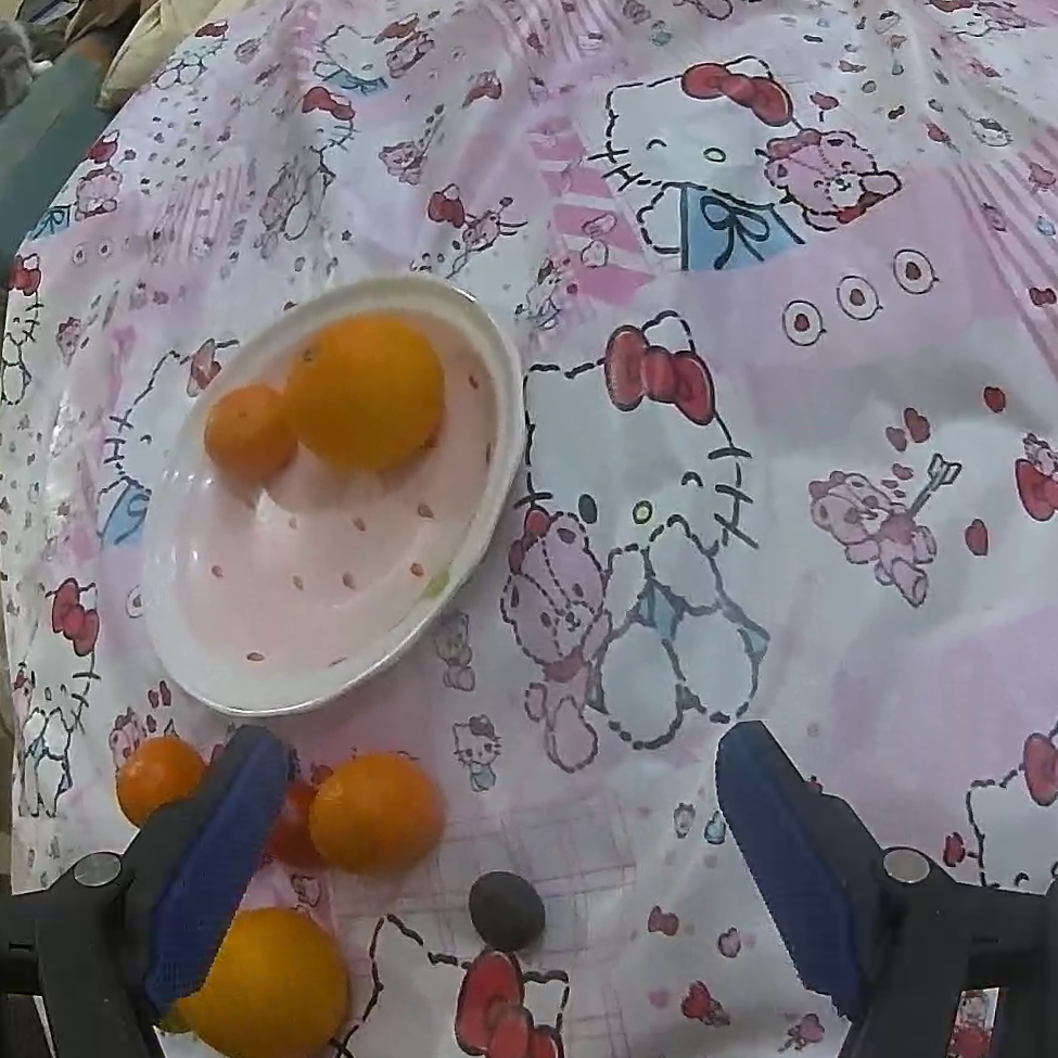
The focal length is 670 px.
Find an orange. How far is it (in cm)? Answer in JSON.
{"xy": [367, 385], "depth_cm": 23.1}
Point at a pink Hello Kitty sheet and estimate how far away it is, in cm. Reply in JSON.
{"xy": [940, 272], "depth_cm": 17.4}
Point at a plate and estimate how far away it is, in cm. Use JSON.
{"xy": [283, 591], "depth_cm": 27.3}
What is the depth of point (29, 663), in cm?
31.7
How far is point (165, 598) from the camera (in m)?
0.276
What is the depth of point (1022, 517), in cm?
15.2
